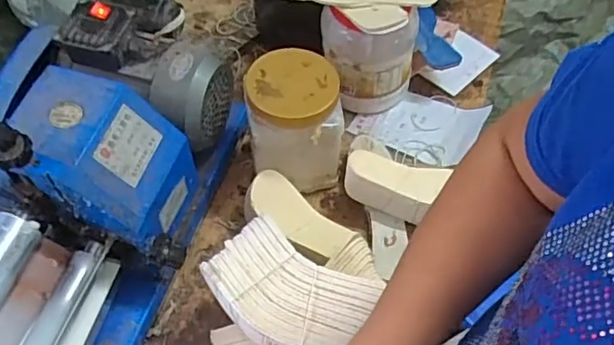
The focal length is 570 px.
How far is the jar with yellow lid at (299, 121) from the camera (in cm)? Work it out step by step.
Endpoints: (287, 48), (306, 194)
Physical span ≈ 19.9 cm
Span in pixels = sqrt((306 - 287)^2 + (194 - 48)^2) = 147 px
Depth = focal length * physical span / span in pixels = 570 * 19.9 / 147 = 77.2 cm
